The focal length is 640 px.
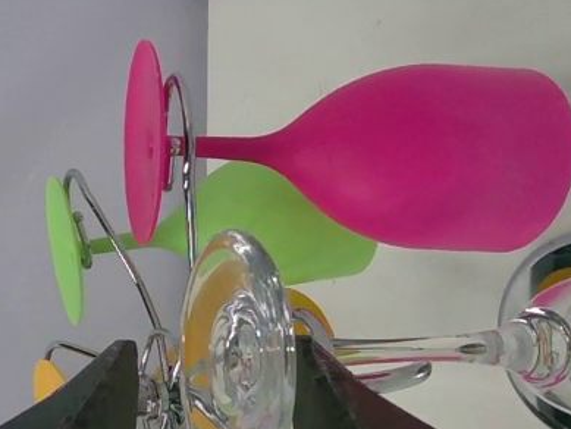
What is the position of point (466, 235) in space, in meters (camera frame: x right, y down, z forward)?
(0.071, 0.009, 0.263)

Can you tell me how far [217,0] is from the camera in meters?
0.900

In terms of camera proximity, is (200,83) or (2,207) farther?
(200,83)

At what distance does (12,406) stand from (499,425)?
60.0cm

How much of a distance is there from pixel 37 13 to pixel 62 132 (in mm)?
149

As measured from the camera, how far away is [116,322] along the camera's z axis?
861 millimetres

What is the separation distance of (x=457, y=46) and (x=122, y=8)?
1.604 feet

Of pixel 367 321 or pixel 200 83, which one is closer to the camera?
pixel 367 321

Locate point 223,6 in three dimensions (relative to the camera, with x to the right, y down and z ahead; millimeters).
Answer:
(-87, -281, 883)

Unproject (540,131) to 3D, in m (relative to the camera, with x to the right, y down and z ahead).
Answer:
(0.097, -0.031, 0.258)

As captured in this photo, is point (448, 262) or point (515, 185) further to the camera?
point (448, 262)

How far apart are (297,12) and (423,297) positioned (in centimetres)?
36.1

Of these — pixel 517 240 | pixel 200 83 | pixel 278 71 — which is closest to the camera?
pixel 517 240

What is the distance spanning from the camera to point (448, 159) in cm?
24.6

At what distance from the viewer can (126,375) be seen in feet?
0.384

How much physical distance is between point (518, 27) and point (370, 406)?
0.467m

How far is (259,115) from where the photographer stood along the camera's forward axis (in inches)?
31.71

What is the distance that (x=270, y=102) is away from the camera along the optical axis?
0.780 m

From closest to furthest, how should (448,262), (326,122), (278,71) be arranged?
(326,122), (448,262), (278,71)

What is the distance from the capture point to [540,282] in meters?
0.466

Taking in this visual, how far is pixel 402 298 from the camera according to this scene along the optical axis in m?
0.589

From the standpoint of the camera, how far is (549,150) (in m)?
0.258
